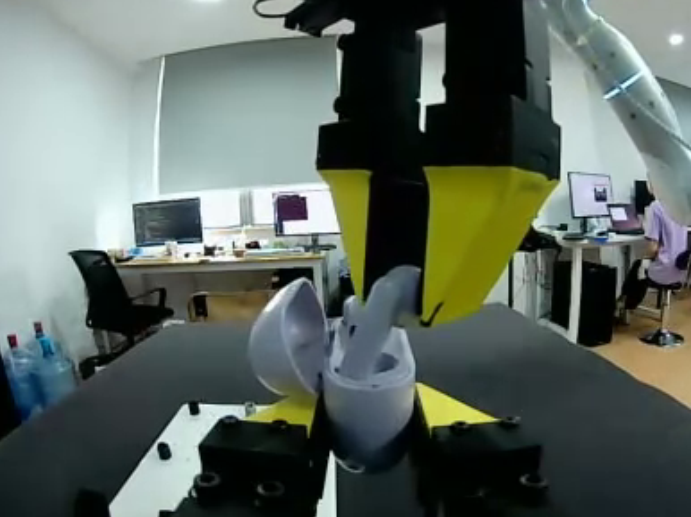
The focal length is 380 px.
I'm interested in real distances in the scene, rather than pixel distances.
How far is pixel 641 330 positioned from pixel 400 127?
283.4 centimetres

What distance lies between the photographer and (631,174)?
252.9cm

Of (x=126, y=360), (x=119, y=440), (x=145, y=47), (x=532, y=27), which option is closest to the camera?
(x=532, y=27)

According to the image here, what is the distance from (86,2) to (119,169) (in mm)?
1395

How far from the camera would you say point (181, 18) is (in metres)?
2.15

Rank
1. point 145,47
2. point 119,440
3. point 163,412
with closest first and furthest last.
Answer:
point 119,440 → point 163,412 → point 145,47

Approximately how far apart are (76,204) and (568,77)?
3937 mm

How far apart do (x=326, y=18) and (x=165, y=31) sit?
10.037ft

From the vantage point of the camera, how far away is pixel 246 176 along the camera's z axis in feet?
9.10

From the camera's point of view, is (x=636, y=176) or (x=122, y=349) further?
(x=636, y=176)

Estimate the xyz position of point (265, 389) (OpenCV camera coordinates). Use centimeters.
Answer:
(-9.1, 14.8, 40.4)

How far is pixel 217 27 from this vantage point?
2.38m

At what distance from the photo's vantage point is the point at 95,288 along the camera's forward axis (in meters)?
1.86

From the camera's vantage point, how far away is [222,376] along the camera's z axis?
1.450 feet

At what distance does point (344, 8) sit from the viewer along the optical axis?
99 millimetres

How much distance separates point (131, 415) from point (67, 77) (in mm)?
2722

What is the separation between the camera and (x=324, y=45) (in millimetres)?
2704

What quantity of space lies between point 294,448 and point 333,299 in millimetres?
2517

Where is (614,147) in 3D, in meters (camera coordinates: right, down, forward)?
(2.303, -0.942, 2.534)

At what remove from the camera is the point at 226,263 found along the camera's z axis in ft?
7.33

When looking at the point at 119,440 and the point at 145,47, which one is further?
the point at 145,47

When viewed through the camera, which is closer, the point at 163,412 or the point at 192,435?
the point at 192,435

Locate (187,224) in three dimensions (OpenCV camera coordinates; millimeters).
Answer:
(-1142, -236, 2541)
